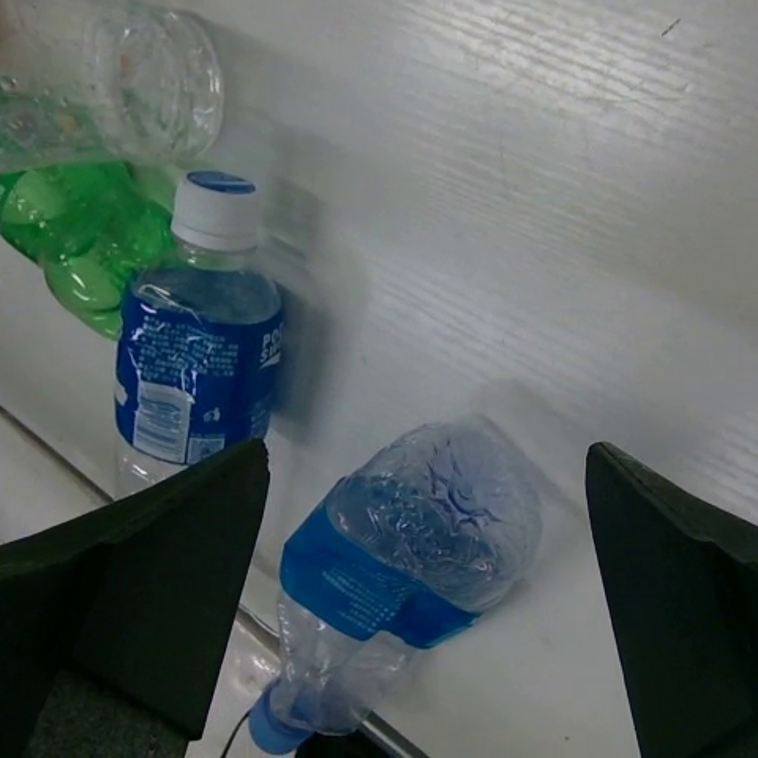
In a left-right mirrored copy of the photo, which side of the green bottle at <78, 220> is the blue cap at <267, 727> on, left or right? left
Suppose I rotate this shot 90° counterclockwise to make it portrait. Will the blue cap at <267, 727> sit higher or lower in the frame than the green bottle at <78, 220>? higher
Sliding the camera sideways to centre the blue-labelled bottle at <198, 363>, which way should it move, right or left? left
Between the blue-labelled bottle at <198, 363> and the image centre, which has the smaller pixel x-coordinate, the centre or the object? the object
